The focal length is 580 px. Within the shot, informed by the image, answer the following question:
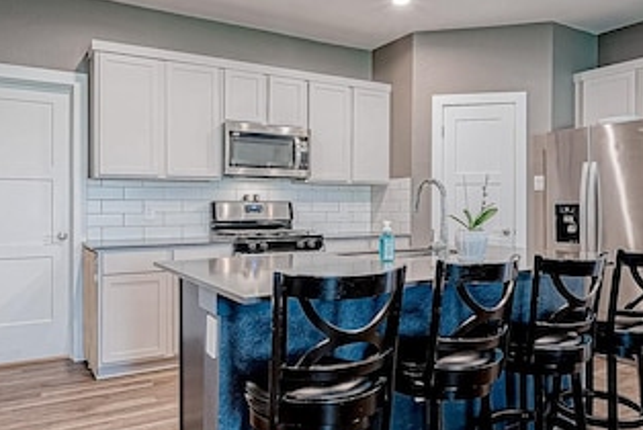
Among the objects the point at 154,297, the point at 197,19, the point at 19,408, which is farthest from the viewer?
the point at 197,19

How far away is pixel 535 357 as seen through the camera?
2.38 metres

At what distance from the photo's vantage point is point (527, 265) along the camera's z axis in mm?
4601

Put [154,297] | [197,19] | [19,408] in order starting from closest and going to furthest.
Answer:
1. [19,408]
2. [154,297]
3. [197,19]

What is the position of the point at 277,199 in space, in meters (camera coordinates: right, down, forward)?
(-0.39, -0.14, 5.26)

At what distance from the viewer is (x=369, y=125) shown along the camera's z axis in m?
5.45

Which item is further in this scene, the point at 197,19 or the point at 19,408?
the point at 197,19

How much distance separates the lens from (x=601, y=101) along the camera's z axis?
4.89m

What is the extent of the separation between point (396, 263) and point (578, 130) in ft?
8.72

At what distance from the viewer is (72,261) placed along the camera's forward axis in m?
4.49

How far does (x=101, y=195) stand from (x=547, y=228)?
11.9 ft

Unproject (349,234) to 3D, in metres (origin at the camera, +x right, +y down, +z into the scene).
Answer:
(0.27, 0.18, 5.40)

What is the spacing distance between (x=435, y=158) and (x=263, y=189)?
158 centimetres

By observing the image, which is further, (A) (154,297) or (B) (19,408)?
(A) (154,297)

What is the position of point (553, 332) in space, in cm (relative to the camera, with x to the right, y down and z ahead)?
(98, 49, 242)

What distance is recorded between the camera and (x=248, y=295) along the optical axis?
186 cm

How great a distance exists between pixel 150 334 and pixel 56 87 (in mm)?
2006

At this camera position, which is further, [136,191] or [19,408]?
[136,191]

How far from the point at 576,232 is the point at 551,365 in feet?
8.16

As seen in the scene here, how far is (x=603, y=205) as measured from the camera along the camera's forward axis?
435 centimetres

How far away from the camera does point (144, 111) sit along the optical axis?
438 centimetres

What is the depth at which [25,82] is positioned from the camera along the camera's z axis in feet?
14.1

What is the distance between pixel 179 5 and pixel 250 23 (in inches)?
26.6
